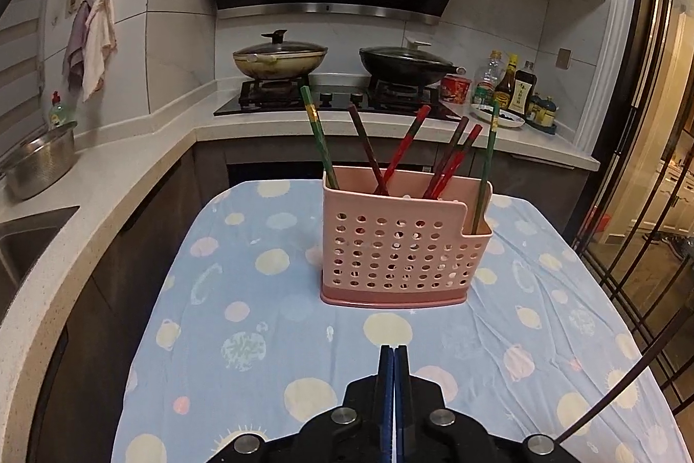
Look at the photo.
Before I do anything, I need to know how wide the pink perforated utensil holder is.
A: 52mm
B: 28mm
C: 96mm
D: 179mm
D
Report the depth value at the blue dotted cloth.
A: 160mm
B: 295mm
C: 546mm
B
